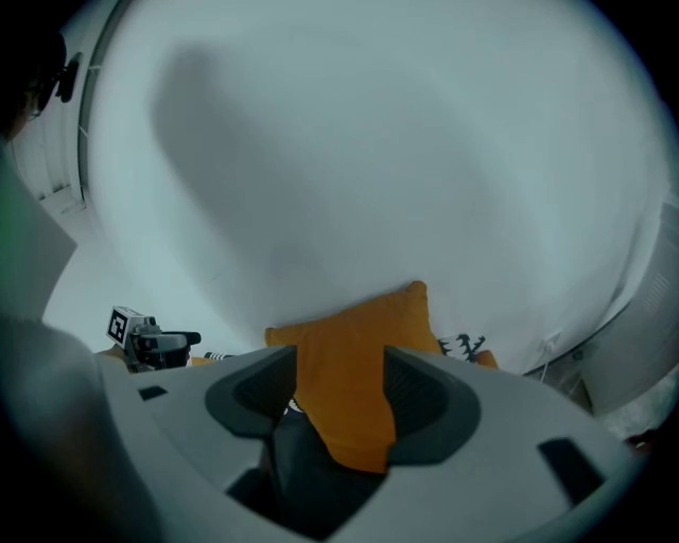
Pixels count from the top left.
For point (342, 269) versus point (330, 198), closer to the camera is point (330, 198).
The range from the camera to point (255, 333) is 45.9 cm.
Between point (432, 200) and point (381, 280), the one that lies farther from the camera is point (381, 280).
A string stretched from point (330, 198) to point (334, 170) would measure 3.9 cm.
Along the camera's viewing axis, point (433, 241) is 20.9 cm out.
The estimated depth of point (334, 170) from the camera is 18.8 cm.
